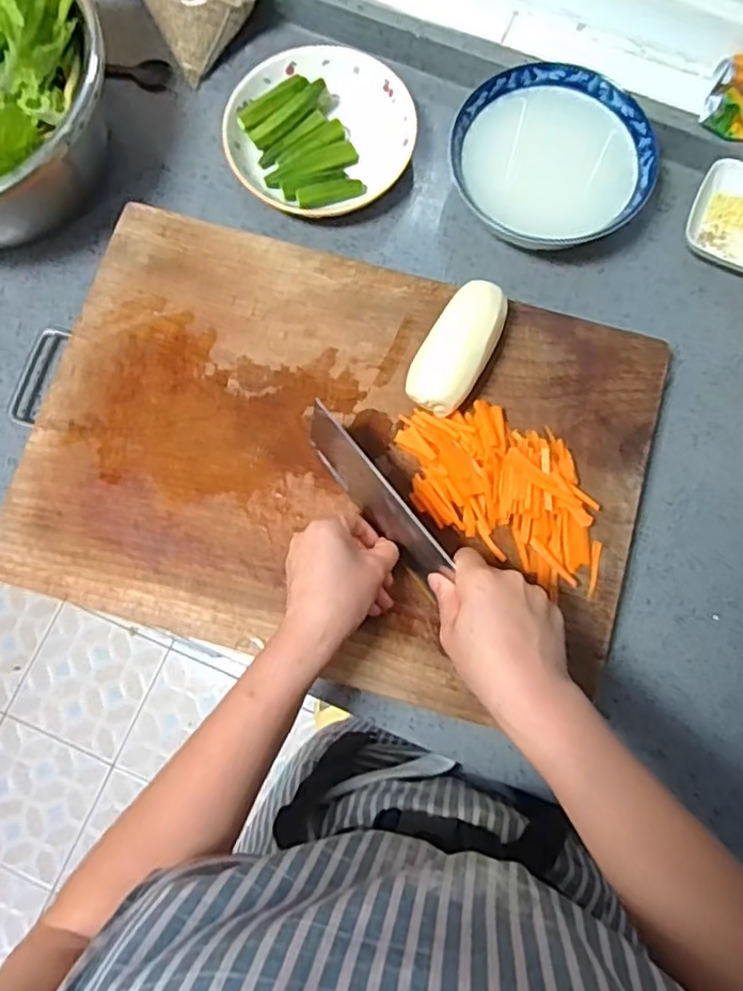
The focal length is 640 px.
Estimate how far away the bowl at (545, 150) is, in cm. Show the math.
Edges: (449, 157), (660, 157)
True size ≈ 19.3 cm
Size in pixels = 660 - 449 = 211 px
Distance = focal length * true size / size in pixels = 640 * 19.3 / 211 = 58.5 cm
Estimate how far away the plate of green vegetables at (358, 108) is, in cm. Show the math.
Edges: (221, 130), (418, 130)
True size ≈ 18.4 cm
Size in pixels = 418 - 221 = 197 px
Distance = focal length * true size / size in pixels = 640 * 18.4 / 197 = 59.8 cm
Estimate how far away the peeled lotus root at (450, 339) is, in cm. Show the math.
Edges: (495, 284), (421, 408)
True size ≈ 11.9 cm
Size in pixels = sqrt((495 - 421)^2 + (408 - 284)^2) = 144 px
Distance = focal length * true size / size in pixels = 640 * 11.9 / 144 = 52.9 cm
